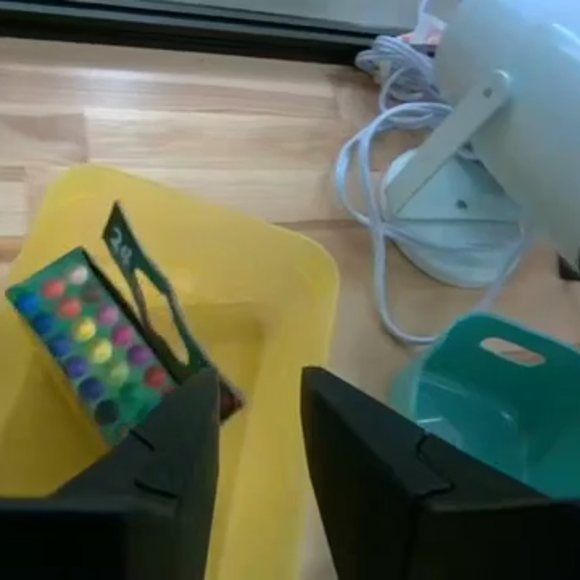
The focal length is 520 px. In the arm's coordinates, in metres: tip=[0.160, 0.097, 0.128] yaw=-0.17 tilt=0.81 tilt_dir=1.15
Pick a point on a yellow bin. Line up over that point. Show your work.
Yellow bin: at (252, 274)
Spot straight below the gripper: (157, 464)
Gap right in the image ≈ 0.040 m
Gap up in the image ≈ 0.091 m
Image right, in the arm's axes = (cos(yaw), sin(yaw)) = (cos(-0.17), sin(-0.17)) = (0.986, -0.169)
Image up, in the arm's axes = (-sin(yaw), cos(yaw)) = (0.169, 0.986)
Move = gap right × image right + gap up × image up = 0.040 × (0.986, -0.169) + 0.091 × (0.169, 0.986) = (0.055, 0.083) m
Goal = tip + move = (0.160, 0.097) + (0.055, 0.083) = (0.215, 0.180) m
Length of the move = √(0.055² + 0.083²) = 0.100 m
Lined up to begin with (within 0.02 m)? 0.100 ≥ 0.02, so no
